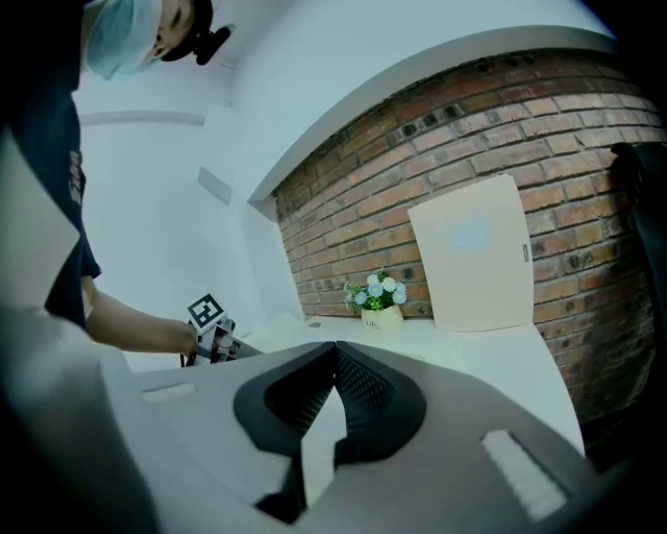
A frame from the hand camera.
### How do point <218, 224> and point <334, 135> compare, which is closer to the camera?
point <334, 135>

### What's the camera's distance to point <266, 188>, in centimetres? Roughly is fine.
about 67 centimeters

### I need to know: is point <256, 353> nearer the camera than point <217, 241> is?
yes

### How long would a straight line from point <193, 221> to point <431, 132> be, in centimetres? Roughly is fine.
about 102 centimeters

### Identify whichever of point <431, 132> and point <193, 221> lies farther from the camera.
point <193, 221>

### how far point <266, 188> from point <218, 224>
Use centimetres. Roughly is fine.
about 33 centimeters

### how far is point <217, 241> from point <334, 135> in real life
Use centimetres. Roughly is fine.
about 72 centimeters

